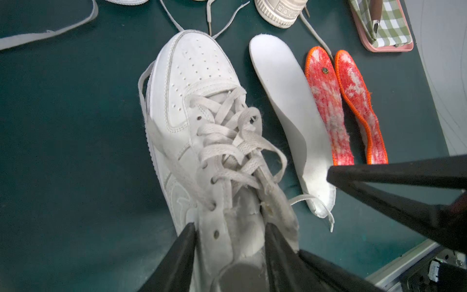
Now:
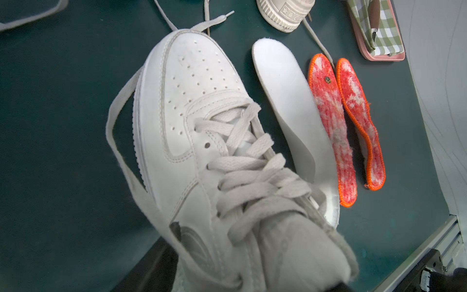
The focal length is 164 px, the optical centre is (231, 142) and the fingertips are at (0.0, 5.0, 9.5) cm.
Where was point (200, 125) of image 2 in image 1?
[194, 100]
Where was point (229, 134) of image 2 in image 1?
[217, 111]
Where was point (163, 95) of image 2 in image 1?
[169, 80]
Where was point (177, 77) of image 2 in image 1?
[181, 66]
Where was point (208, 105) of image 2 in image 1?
[203, 88]
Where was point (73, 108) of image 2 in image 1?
[102, 95]
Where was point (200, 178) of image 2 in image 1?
[192, 142]
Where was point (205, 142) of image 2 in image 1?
[198, 116]
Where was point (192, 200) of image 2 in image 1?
[184, 159]
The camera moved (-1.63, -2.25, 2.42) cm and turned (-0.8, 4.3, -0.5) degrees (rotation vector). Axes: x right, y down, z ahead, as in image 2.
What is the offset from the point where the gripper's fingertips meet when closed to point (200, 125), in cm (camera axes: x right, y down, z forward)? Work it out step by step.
Same point in image 1: (194, 100)
Lens distortion: small, but non-square pixels can throw off triangulation
Depth ≈ 11.1 cm
Right of the camera ≈ -2.1 cm
Down from the camera ≈ -1.0 cm
From the fingertips = (right, down, depth) - fingertips = (-2.1, -1.0, 11.1) - (0.0, 5.0, 9.5) = (-2.1, -6.0, 1.6) cm
Would the fingertips close on that exact spot? no
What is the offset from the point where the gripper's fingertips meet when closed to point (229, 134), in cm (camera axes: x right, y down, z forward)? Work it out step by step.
Same point in image 1: (217, 111)
Lens distortion: small, but non-square pixels can throw off triangulation
Depth ≈ 11.1 cm
Right of the camera = (x - centre x) · depth / focal length = (229 - 231) · 11.1 / 164 = -0.1 cm
Down from the camera = (y - centre y) · depth / focal length = (134 - 142) · 11.1 / 164 = -0.5 cm
From the fingertips = (right, down, depth) - fingertips = (-0.1, -0.5, 11.1) - (0.0, 5.0, 9.5) = (-0.1, -5.5, 1.6) cm
Would the fingertips close on that exact spot? no
